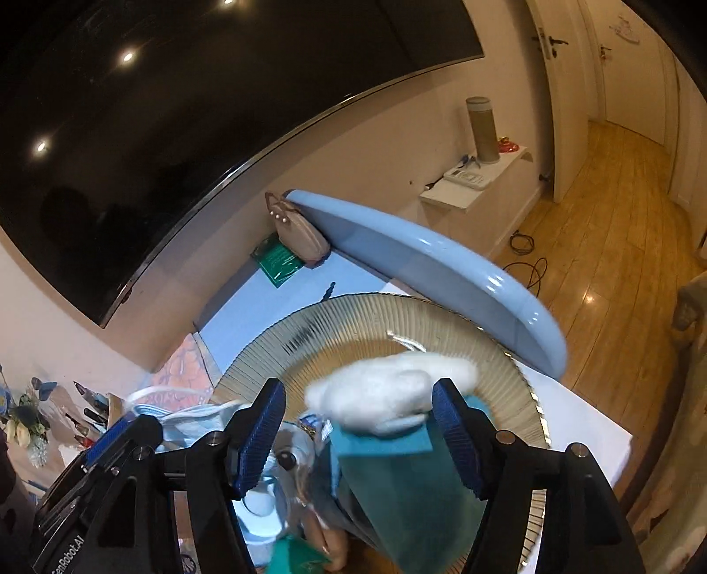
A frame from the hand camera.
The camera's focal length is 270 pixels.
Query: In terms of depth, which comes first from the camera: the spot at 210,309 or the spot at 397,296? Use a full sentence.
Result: Out of the spot at 210,309 and the spot at 397,296, closest to the camera is the spot at 397,296.
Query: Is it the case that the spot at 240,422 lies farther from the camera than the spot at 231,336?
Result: no
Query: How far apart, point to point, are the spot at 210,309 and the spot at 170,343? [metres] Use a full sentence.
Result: distance from the spot at 210,309 to the spot at 170,343 is roughly 0.120 m
